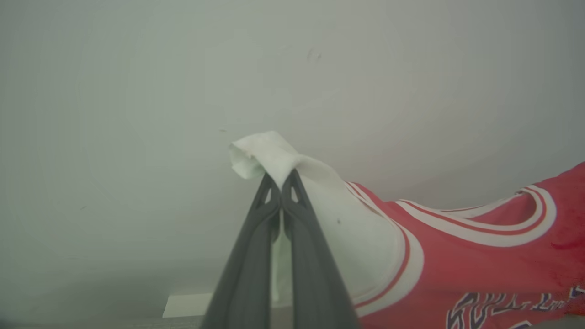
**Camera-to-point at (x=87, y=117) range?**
Approximately 10.7 in

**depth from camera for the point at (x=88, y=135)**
Approximately 11.1 in

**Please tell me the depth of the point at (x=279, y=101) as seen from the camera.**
Approximately 10.8 in

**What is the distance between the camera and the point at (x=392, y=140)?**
Approximately 11.9 in

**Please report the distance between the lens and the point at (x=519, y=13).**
Approximately 9.4 in

